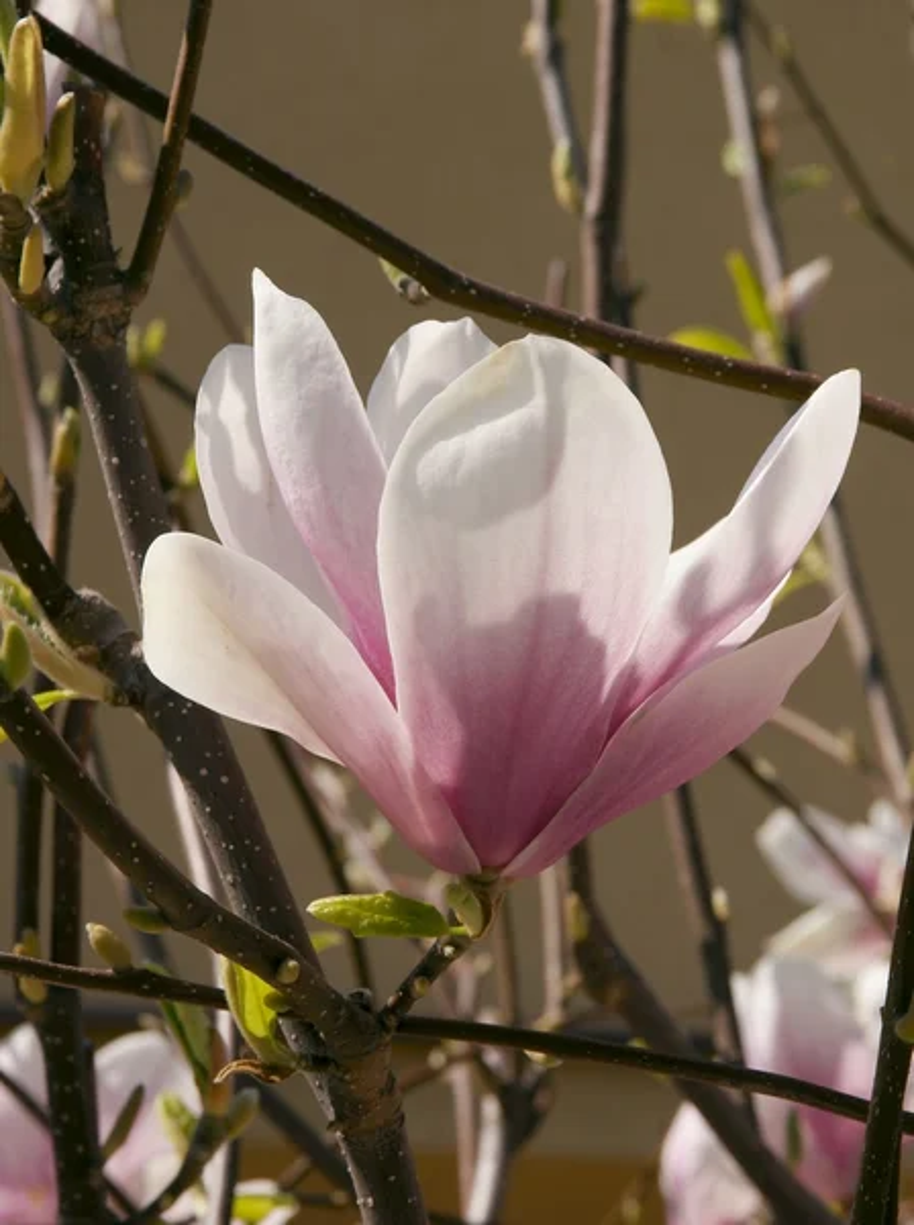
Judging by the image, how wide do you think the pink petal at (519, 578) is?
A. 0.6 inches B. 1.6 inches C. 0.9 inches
B. 1.6 inches
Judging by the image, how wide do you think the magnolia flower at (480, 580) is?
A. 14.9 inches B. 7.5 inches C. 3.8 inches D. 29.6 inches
C. 3.8 inches
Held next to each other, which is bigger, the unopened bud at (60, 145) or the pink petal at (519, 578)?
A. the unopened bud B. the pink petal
B. the pink petal
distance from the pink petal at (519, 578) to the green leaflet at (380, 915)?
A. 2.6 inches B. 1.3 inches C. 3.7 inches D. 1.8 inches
A. 2.6 inches
